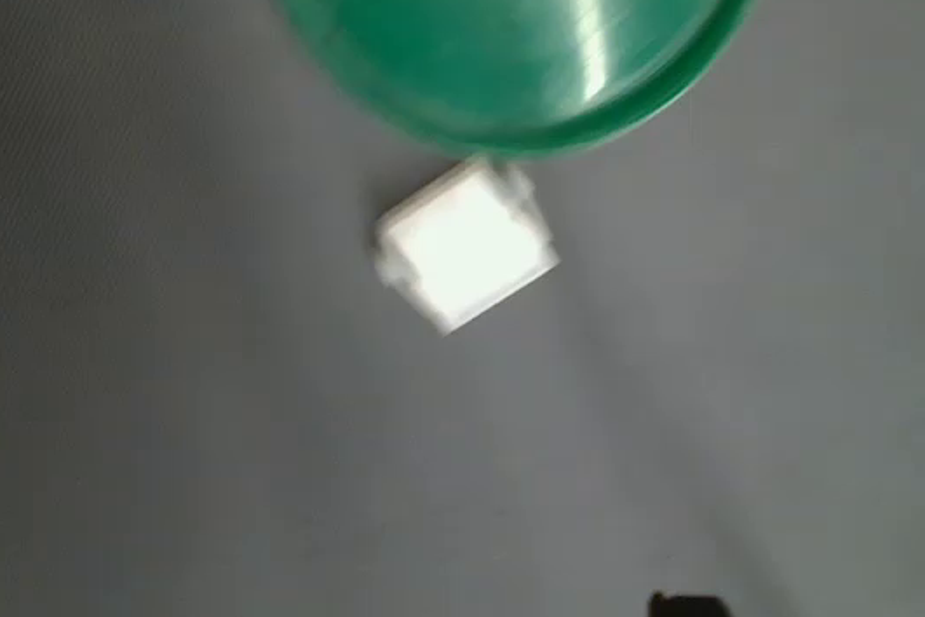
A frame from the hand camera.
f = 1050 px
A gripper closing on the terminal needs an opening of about 3.3 cm.
